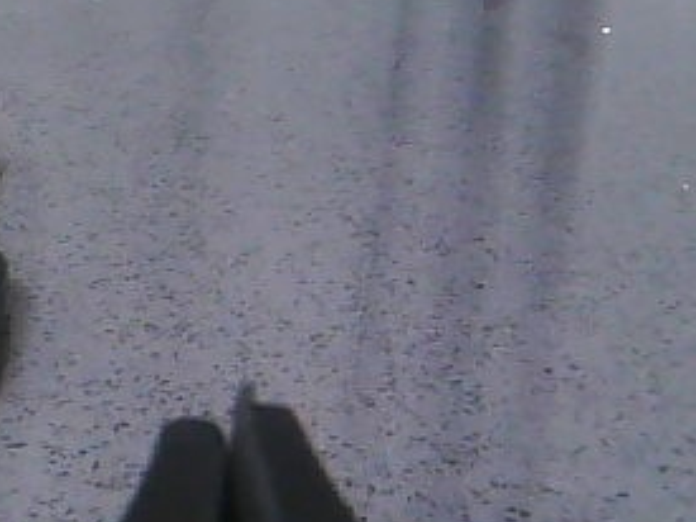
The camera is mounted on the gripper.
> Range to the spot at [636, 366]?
Depth: 0.350 m.
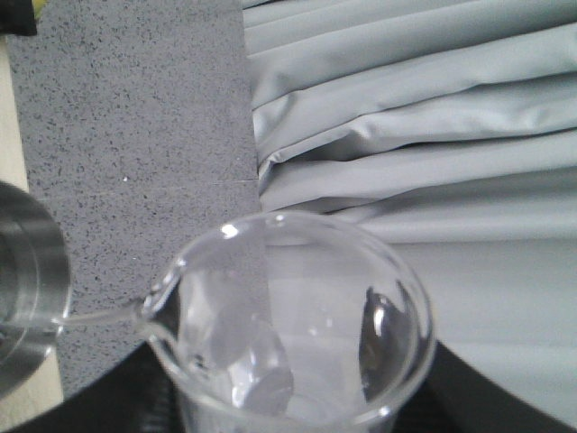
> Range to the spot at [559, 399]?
Depth: 0.457 m.
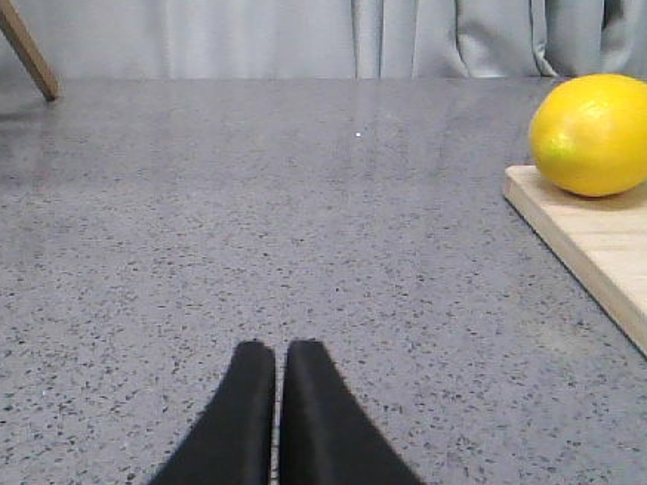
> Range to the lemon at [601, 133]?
Depth: 0.370 m.
